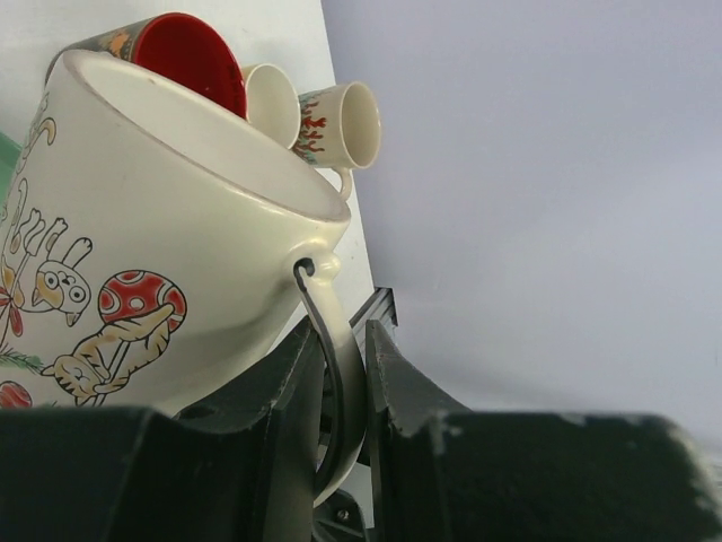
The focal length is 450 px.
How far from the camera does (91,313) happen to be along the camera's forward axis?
0.386 feet

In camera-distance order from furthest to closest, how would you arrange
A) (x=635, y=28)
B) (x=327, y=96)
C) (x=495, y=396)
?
(x=495, y=396), (x=635, y=28), (x=327, y=96)

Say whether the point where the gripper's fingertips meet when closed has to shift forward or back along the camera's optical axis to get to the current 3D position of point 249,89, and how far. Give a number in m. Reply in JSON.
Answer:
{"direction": "forward", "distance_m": 0.272}

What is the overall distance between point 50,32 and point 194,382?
35.0 cm

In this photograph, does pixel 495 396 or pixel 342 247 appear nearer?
pixel 342 247

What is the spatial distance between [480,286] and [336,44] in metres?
0.473

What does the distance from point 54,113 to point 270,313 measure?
0.253ft

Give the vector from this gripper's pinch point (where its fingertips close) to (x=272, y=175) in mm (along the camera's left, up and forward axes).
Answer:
(32, 61, 42)

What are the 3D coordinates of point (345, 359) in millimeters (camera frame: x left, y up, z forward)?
(3, -22, 118)

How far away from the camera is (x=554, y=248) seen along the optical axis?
707 mm

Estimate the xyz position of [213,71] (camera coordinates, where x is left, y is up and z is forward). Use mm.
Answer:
(119, 167, 361)

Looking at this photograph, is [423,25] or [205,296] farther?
[423,25]

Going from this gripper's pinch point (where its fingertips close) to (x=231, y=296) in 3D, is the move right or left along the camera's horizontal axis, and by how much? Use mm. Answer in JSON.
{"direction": "left", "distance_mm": 30}

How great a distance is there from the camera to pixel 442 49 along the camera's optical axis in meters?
0.636

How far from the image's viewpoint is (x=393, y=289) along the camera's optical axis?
0.898 meters

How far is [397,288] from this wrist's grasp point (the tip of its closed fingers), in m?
0.747

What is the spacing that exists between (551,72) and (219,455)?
0.673m

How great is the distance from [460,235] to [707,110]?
1.204 ft

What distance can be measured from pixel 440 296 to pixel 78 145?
782mm

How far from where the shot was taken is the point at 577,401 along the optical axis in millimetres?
829

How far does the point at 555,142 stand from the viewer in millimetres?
629

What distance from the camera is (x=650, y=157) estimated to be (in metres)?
0.586

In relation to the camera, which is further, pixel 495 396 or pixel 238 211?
pixel 495 396

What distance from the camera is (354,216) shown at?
766mm

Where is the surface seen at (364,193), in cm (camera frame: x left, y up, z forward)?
(-1.2, 15.1, 81.5)

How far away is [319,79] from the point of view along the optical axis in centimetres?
64.3

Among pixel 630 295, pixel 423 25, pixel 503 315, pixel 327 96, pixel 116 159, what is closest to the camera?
pixel 116 159
